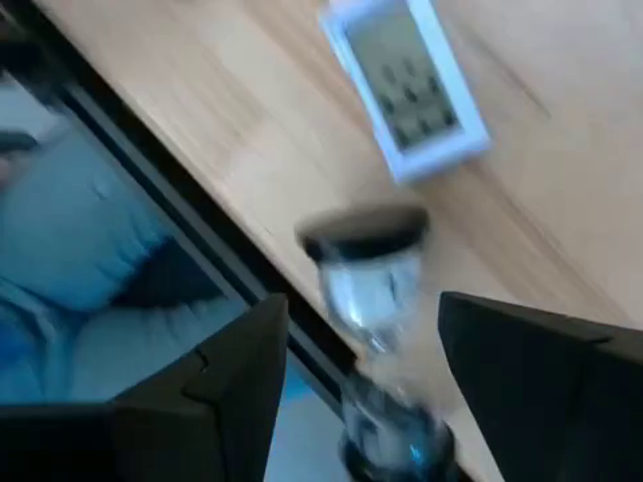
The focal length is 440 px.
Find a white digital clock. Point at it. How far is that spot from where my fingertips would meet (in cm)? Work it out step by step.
Where the fingertips would meet: at (369, 313), depth ≈ 10.9 cm
White digital clock: at (385, 32), depth ≈ 14.3 cm
Forward = object depth − fingertip depth = 14.3 − 10.9 = 3.4 cm
Right of the fingertips ≈ 0.8 cm
Down from the fingertips ≈ -8.7 cm
Distance = √(forward² + right² + down²) = √(3.4² + 0.8² + (-8.7)²) = 9.4 cm
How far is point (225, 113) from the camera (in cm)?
18.5
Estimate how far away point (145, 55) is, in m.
0.191
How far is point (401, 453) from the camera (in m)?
0.155
